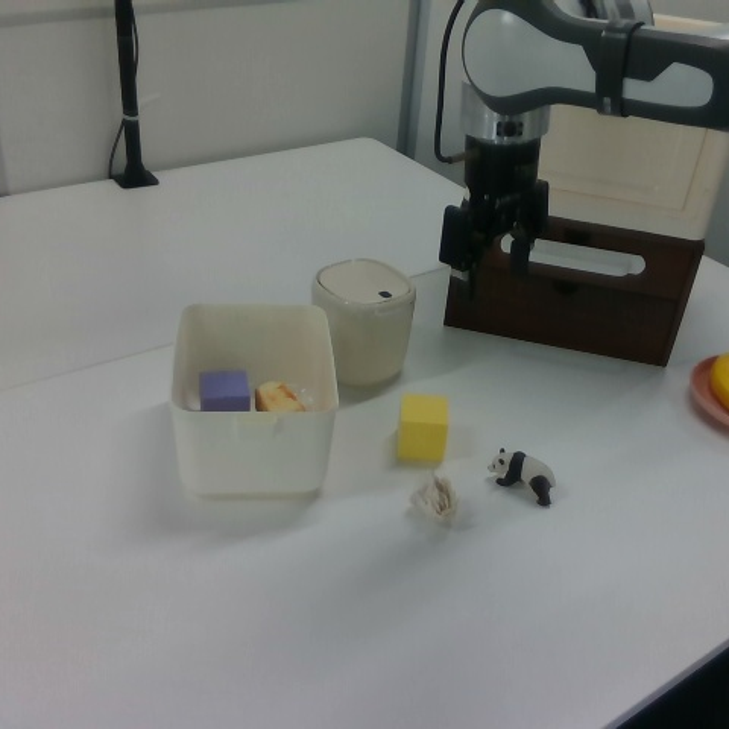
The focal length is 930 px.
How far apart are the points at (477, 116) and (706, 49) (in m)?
0.28
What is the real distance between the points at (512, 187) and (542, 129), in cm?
6.1
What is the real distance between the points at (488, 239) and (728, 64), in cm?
34.2
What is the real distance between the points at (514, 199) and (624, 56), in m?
0.29
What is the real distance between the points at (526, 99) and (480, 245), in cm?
21.6
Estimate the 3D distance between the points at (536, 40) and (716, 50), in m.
0.14
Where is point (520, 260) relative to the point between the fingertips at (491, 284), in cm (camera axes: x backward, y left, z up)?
-1.7, -3.3, 2.8
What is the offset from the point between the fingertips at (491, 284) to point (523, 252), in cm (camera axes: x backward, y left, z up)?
-1.0, -3.6, 3.6
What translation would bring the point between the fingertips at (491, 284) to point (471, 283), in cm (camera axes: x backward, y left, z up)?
4.6, 2.5, -0.2
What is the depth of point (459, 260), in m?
0.92
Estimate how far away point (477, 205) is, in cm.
92.6
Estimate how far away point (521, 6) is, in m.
0.71
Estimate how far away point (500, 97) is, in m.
0.75
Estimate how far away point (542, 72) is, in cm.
71.1
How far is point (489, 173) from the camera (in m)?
0.90
